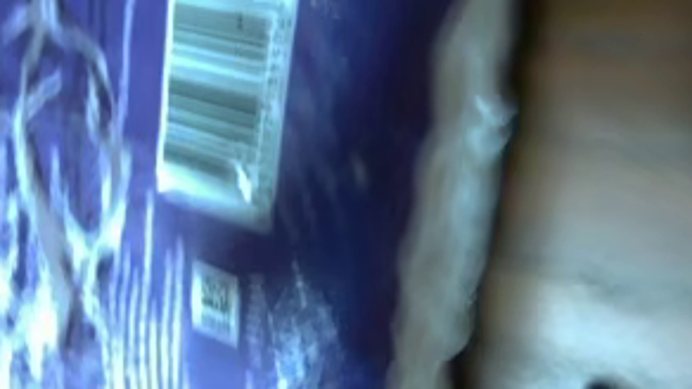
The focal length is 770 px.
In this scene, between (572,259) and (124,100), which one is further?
(572,259)

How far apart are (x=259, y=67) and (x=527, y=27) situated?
2.16 inches

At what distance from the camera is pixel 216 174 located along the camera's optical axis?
4.11 inches

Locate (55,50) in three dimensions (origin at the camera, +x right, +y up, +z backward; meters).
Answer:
(-0.044, 0.022, -0.113)

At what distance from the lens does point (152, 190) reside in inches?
4.30

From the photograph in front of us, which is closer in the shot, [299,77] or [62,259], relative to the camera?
[299,77]

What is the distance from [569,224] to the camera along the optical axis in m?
0.138

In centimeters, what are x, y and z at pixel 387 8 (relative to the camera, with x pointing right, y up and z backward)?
(0.5, 2.3, -9.6)

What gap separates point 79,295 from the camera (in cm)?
12.1

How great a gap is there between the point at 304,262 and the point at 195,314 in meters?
0.019

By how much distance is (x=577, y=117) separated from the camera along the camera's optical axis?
0.132m

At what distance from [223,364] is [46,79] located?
5.1 centimetres

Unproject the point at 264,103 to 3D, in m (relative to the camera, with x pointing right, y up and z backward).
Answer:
(-0.011, 0.012, -0.100)

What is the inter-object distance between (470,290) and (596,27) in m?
0.054

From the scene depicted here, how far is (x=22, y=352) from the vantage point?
132 mm

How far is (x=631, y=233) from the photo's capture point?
13.2 centimetres

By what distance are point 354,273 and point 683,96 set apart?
0.060 metres

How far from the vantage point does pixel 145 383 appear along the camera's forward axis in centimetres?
11.8

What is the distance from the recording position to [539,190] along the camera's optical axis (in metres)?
0.139

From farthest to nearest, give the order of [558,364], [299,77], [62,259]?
1. [558,364]
2. [62,259]
3. [299,77]

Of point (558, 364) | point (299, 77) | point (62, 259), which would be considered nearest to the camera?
point (299, 77)

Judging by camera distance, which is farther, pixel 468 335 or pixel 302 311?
pixel 468 335

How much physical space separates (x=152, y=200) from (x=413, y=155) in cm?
3.8
